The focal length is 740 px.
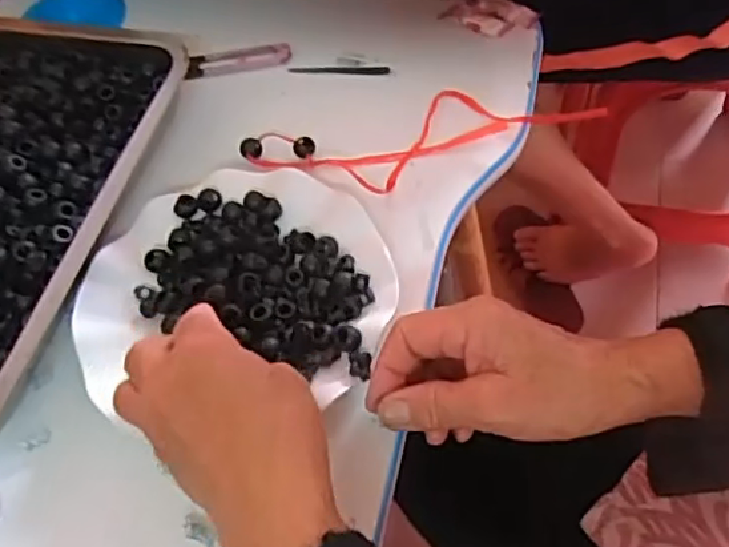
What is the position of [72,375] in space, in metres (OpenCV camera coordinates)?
(-0.174, 0.059, 0.467)

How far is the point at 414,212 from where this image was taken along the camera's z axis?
49.2 centimetres

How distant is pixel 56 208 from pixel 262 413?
0.232 meters

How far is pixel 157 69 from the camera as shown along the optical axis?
53.2 cm

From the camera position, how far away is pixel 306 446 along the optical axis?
0.328 metres

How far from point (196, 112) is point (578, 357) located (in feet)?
1.152

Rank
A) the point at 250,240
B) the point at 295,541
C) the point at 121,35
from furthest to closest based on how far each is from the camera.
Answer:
the point at 121,35, the point at 250,240, the point at 295,541

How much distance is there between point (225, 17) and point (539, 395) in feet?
1.374

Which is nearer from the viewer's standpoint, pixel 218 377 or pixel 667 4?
pixel 218 377

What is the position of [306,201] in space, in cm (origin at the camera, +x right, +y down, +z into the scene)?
(-3.7, -4.8, 48.9)

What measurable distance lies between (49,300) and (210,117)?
0.652ft

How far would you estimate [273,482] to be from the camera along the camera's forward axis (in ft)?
1.027

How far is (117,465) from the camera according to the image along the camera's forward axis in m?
0.434

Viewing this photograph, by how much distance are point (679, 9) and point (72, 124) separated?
0.577 m

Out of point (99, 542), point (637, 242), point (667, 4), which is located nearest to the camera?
point (99, 542)

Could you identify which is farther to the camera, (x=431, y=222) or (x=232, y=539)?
(x=431, y=222)

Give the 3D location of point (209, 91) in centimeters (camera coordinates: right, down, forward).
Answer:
(-12.0, -14.4, 57.8)

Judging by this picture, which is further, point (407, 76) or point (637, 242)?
point (637, 242)

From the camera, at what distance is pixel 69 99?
0.517m

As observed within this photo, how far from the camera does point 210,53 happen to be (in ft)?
1.956

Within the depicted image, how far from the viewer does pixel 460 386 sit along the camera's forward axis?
373mm

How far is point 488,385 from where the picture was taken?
362mm

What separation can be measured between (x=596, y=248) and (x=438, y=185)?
23.08 inches
